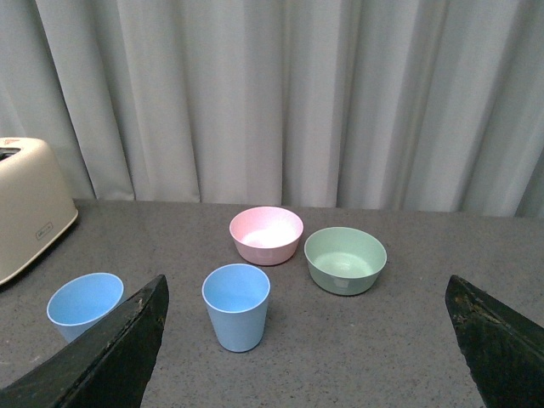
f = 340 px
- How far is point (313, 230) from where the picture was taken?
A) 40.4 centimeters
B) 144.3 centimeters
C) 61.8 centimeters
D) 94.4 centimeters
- C)
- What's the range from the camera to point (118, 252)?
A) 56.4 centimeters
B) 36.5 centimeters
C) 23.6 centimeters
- A)
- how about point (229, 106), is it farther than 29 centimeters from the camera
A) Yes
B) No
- A)
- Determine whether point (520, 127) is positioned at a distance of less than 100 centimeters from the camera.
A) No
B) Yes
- B)
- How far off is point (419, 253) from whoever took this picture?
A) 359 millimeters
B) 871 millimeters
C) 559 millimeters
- C)
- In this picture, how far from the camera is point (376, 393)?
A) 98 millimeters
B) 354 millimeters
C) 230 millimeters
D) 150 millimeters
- B)
